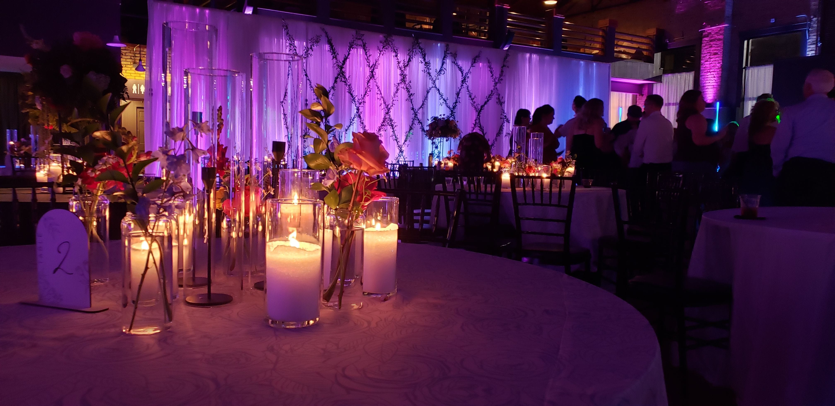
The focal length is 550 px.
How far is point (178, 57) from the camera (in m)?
0.95
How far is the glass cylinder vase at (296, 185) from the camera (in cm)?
94.8
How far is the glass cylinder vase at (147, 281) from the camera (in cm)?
79.8
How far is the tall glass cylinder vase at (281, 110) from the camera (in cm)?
89.6
